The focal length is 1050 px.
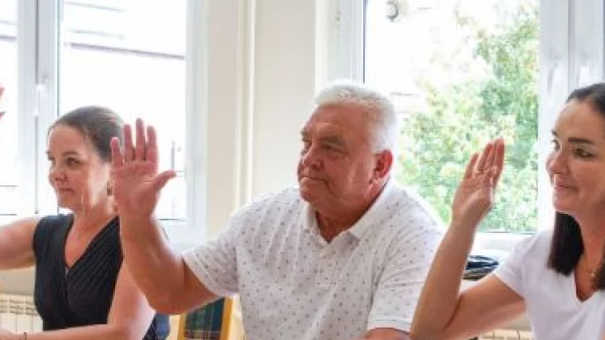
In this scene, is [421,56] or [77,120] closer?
[77,120]

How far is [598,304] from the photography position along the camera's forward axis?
6.72ft

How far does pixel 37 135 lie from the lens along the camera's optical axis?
15.0 feet

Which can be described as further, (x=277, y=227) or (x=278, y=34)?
(x=278, y=34)

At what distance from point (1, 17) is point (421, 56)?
6.61 ft

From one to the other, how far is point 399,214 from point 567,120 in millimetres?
460

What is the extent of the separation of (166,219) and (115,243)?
59.2 inches

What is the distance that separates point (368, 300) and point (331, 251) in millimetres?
150

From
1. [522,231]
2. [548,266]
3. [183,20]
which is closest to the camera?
[548,266]

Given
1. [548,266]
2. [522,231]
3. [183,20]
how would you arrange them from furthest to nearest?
[183,20] → [522,231] → [548,266]

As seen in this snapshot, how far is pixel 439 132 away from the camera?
3666 mm

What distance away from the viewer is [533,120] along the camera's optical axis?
11.5ft

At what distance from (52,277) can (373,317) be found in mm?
1008

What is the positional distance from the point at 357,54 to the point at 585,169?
71.8 inches

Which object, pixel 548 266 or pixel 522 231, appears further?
pixel 522 231

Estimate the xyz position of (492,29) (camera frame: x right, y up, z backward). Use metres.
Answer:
(0.65, 0.48, -3.58)

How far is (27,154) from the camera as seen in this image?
461 cm

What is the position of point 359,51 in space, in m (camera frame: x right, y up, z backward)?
(0.21, 0.43, -3.81)

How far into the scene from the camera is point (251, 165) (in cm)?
383

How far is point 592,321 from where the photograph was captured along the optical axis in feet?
6.72

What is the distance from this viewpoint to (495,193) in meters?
2.33

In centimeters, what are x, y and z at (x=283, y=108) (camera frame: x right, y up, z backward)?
(-7, 22, -376)

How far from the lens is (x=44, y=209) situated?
458 cm
